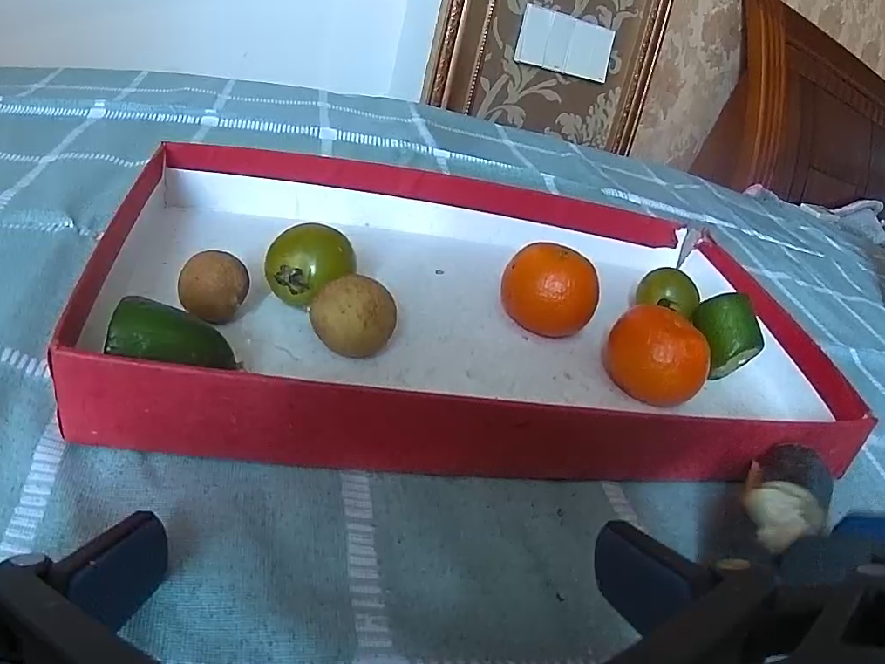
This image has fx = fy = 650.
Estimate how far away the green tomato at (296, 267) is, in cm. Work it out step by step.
True size: about 3.4 cm
Edges: (269, 287), (342, 235)
Size in the image = sqrt((342 - 269)^2 + (287 - 235)^2) = 90 px
Distance from the camera = focal length * true size / size in the image = 650 * 3.4 / 90 = 24.6 cm
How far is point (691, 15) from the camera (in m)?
0.940
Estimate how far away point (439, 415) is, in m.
0.174
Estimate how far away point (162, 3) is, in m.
0.699
